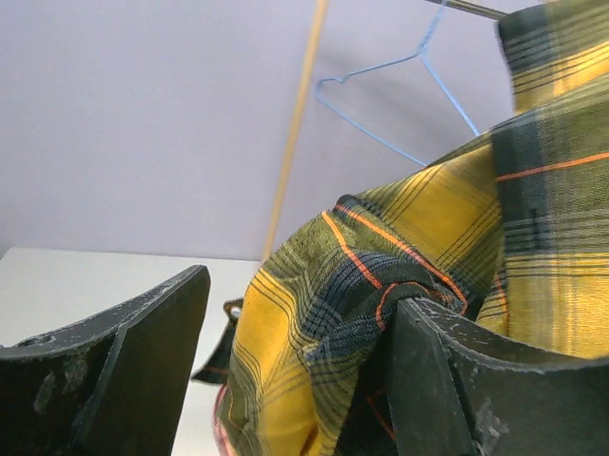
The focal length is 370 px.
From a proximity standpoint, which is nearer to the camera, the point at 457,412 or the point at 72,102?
the point at 457,412

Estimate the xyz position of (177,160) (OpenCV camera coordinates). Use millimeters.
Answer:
(-222, -125, 657)

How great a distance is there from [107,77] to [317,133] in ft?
1.148

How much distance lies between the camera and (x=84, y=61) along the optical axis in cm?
53.7

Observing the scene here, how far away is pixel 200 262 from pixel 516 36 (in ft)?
2.263

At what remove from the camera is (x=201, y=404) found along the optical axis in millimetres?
537

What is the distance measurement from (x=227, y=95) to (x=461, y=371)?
0.615m

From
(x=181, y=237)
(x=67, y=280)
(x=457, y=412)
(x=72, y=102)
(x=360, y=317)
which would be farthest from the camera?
(x=181, y=237)

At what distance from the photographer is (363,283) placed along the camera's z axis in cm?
11.8

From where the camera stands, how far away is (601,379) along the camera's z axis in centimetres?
4.0

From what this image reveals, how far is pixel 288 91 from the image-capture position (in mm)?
627

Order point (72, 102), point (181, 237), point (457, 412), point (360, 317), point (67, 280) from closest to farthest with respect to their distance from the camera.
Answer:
point (457, 412), point (360, 317), point (72, 102), point (67, 280), point (181, 237)

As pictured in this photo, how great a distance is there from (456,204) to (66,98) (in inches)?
23.99

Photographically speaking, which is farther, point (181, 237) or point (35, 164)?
point (181, 237)

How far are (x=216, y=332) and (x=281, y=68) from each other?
1.494 feet

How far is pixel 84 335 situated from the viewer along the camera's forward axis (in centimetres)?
8.3

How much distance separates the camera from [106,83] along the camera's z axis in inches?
22.03

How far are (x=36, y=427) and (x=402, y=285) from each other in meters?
0.097

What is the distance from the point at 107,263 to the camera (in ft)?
2.346

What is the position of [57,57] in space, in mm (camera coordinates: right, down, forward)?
(-351, -248, 526)

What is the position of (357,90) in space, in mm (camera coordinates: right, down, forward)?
(95, -246, 652)

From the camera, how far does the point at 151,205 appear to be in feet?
2.300
